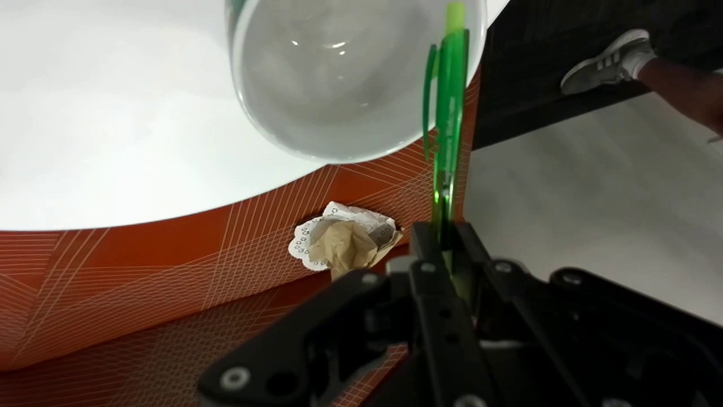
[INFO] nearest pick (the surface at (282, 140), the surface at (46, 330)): the surface at (282, 140)
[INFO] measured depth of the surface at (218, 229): 85cm
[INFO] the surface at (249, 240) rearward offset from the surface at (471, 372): 82cm
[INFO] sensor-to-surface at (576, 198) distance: 137cm
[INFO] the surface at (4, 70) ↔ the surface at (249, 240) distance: 69cm
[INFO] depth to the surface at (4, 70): 23cm
